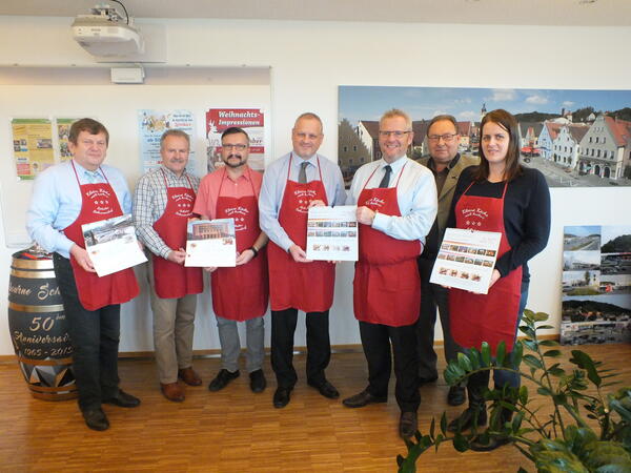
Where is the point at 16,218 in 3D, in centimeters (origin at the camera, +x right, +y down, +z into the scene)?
(-228, -14, 310)

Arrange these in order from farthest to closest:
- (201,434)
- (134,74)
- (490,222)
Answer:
(134,74) > (201,434) > (490,222)

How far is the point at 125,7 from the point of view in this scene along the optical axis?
8.94ft

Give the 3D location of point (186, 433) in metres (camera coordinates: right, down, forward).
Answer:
(-0.75, 1.15, 2.37)

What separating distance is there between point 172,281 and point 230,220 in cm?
59

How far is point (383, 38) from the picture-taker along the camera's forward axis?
122 inches

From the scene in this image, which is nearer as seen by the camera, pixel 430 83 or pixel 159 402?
pixel 159 402

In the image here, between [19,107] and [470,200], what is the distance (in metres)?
3.20

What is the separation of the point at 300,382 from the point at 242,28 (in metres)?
2.61

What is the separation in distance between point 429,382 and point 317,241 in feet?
4.69

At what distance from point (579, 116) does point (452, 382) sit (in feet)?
9.84

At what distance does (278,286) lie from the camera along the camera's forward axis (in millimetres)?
2533

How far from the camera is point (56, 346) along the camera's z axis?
2631mm

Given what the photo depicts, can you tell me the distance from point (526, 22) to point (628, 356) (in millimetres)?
2786

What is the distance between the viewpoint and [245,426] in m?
2.43

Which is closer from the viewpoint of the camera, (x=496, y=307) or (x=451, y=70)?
(x=496, y=307)

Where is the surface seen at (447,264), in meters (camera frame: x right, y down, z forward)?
(0.66, 0.14, 2.05)

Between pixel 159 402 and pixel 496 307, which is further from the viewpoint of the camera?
pixel 159 402

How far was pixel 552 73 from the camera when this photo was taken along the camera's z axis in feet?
10.7

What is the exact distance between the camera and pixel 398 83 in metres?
3.15

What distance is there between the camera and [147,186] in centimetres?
254

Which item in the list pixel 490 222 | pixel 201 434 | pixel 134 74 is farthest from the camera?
pixel 134 74

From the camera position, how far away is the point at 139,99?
3049mm
